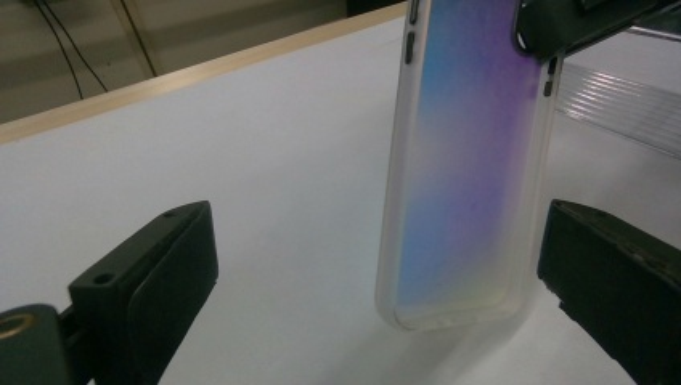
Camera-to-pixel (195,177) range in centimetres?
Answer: 25.1
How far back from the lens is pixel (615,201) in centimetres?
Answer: 21.8
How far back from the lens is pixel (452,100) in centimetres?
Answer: 12.6
